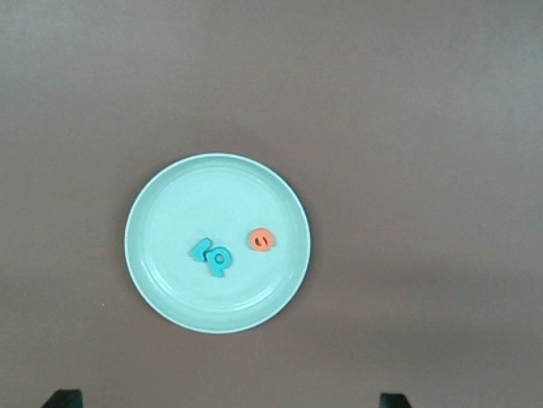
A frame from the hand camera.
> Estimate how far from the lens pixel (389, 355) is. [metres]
~0.591 metres.
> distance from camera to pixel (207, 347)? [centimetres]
~58.1 centimetres.
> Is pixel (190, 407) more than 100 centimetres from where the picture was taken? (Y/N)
N.
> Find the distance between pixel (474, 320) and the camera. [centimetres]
~58.9 centimetres.
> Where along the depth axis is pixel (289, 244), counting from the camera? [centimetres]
~55.4 centimetres.
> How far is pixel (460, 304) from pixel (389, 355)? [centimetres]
~10.2 centimetres.
